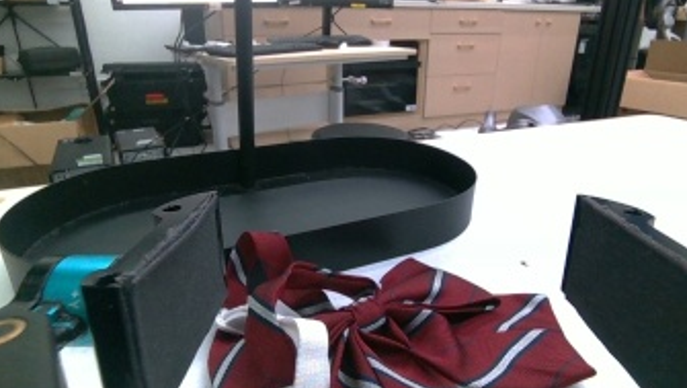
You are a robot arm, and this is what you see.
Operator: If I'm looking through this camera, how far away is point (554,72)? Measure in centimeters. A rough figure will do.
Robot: ~347 cm
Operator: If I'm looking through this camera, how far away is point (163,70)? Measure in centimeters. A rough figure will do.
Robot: ~257 cm
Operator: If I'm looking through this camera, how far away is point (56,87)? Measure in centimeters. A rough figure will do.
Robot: ~256 cm
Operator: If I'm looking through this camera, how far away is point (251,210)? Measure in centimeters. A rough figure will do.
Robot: ~33 cm
